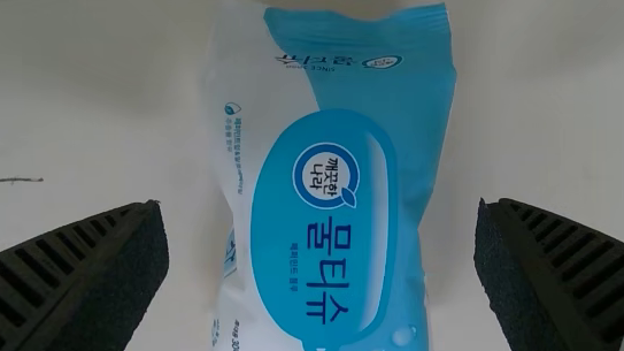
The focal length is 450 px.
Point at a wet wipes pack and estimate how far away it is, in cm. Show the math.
Location: (328, 104)
Edges: (225, 196), (426, 201)
Span in pixels = √((426 - 225)² + (201 - 196)²) = 201 px
Physical span ≈ 6.4 cm
Distance = focal length · physical span / span in pixels = 450 · 6.4 / 201 = 14.3 cm
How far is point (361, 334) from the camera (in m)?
0.151
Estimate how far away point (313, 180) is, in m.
0.137
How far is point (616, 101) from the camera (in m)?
0.192
